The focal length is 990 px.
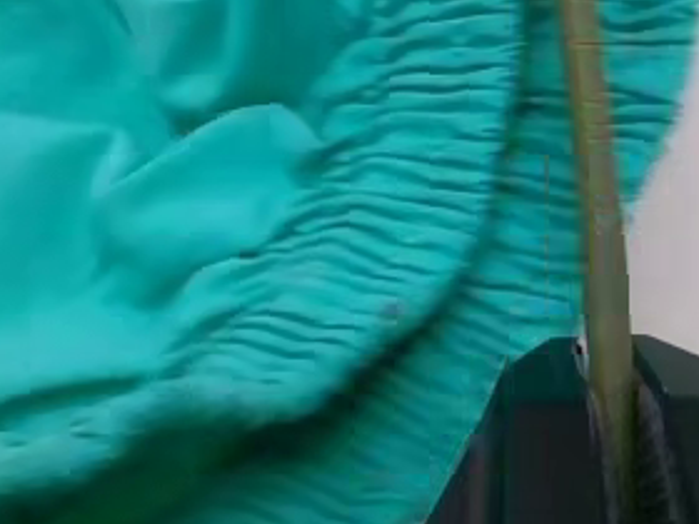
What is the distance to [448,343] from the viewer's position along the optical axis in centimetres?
10.3

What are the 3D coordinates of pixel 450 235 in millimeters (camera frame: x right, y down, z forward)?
(11, -3, 102)

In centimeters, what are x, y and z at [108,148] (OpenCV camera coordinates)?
(-3.1, -1.5, 13.5)

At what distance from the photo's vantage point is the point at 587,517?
0.207 ft

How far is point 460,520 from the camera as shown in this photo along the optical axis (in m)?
0.066

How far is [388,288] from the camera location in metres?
0.102

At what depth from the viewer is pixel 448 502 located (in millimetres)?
68

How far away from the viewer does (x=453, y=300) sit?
103 millimetres

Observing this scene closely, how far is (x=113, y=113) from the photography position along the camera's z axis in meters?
0.135

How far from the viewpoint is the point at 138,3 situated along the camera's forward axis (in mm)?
128

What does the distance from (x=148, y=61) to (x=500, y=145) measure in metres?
0.050

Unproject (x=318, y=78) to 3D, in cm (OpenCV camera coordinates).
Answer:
(-0.3, -2.2, 12.1)

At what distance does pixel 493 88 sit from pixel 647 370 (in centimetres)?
4.0

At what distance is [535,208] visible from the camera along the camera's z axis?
10.3cm
